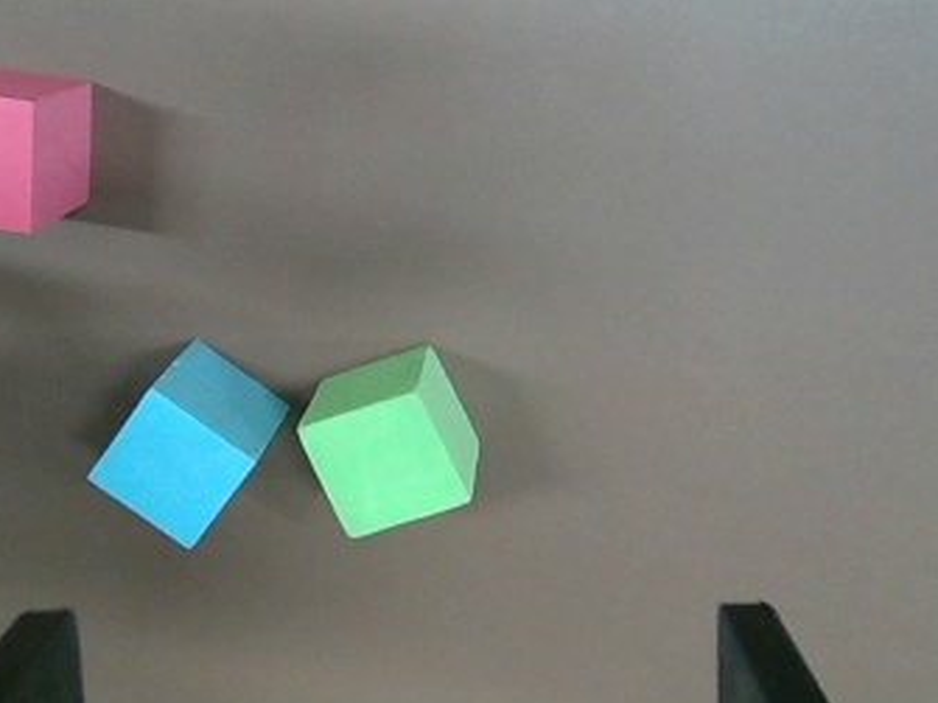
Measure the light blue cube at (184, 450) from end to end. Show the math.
Actual size ≈ 8.1 cm
Opposite edges: (140, 513), (243, 370)
Size in pixels = √((243 − 140)² + (513 − 370)²) = 176 px
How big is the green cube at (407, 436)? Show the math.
Actual size ≈ 7.7 cm
Opposite edges: (314, 469), (467, 416)
Size in pixels = √((467 − 314)² + (469 − 416)²) = 162 px
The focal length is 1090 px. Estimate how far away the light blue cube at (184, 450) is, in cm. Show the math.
Distance from the camera = focal length × actual size / size in pixels = 1090 × 8.1 / 176 = 50.2 cm
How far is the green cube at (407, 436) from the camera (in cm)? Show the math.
Distance from the camera = focal length × actual size / size in pixels = 1090 × 7.7 / 162 = 51.8 cm
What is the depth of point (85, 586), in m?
0.584
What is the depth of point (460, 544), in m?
0.557
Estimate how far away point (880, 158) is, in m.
0.488
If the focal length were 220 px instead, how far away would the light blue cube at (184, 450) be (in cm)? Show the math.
Distance from the camera = focal length × actual size / size in pixels = 220 × 8.1 / 176 = 10.1 cm
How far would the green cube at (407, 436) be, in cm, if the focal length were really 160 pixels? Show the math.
Distance from the camera = focal length × actual size / size in pixels = 160 × 7.7 / 162 = 7.6 cm
